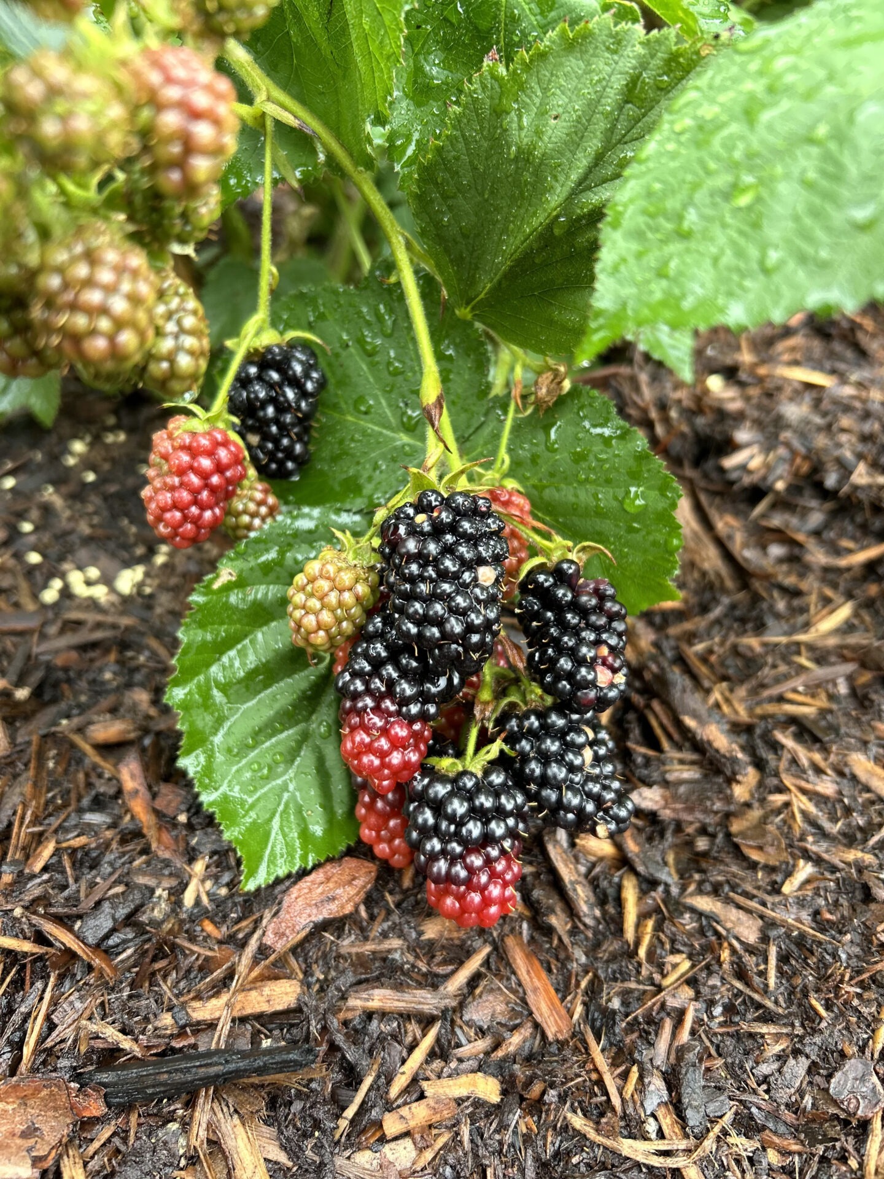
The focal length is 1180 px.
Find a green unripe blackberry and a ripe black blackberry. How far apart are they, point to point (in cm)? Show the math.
Green unripe blackberry: pixel (96, 303), depth ≈ 15.5 cm
Ripe black blackberry: pixel (447, 575), depth ≈ 19.2 cm
Offset in the image plane ≈ 5.8 cm
Depth offset = 19.2 - 15.5 = 3.7 cm
Distance = √(offset in the image plane² + depth offset²) = √(5.8² + 3.7²) = 6.9 cm
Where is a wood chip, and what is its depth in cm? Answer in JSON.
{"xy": [239, 1006], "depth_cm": 21.8}
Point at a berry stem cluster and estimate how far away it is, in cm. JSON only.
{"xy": [383, 221], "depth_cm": 23.4}
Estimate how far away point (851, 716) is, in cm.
26.4
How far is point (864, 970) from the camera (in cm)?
22.1
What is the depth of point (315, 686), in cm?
24.5
